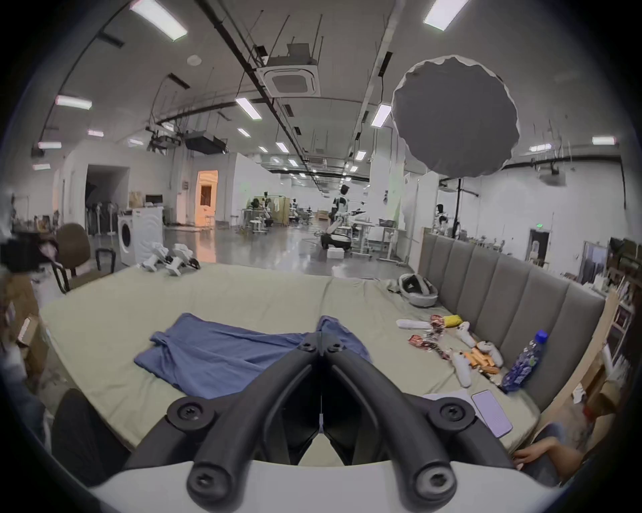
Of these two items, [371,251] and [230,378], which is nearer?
[230,378]

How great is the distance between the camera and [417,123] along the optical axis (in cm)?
89.2

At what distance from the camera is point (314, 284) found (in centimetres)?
103.9

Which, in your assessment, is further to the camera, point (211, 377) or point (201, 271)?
point (201, 271)

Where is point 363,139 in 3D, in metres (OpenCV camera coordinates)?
(1.632, -4.486, 6.239)

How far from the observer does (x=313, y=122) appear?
6.42 m

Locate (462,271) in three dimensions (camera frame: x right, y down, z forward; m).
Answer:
(0.647, 0.066, 0.711)

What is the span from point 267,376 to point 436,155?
54.81 inches

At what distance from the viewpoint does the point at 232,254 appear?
3.40m

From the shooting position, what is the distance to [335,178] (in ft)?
23.51

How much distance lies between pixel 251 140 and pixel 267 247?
541.2 centimetres

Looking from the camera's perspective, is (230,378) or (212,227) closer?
(230,378)

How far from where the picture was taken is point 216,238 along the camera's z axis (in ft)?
15.27

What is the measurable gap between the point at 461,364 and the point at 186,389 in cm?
73.4

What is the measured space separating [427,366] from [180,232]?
272.23 inches

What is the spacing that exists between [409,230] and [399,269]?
2.715 feet

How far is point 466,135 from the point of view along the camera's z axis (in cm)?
74.9

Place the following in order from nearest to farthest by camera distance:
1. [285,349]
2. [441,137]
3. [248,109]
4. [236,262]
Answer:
[285,349], [441,137], [236,262], [248,109]

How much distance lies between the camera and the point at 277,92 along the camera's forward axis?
8.959 feet

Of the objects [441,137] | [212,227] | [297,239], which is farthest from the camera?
[212,227]

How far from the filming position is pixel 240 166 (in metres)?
6.48

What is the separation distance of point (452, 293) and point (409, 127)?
3.346ft

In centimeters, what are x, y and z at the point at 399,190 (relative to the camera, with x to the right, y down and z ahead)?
(171.0, -145.0, 377.3)
